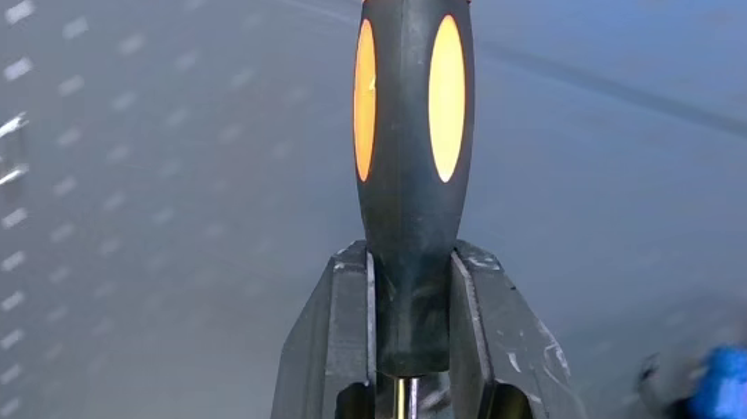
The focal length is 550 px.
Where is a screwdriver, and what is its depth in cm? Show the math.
Position in the image: (414, 73)
Opposite edges: (360, 203), (462, 203)
Apparent span = 462 - 360 = 102 px
Physical span ≈ 2.2 cm
Distance from the camera = focal length × physical span / apparent span = 550 × 2.2 / 102 = 11.9 cm
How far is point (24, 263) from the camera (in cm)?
26.6
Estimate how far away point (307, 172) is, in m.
0.239
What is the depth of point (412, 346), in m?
0.116
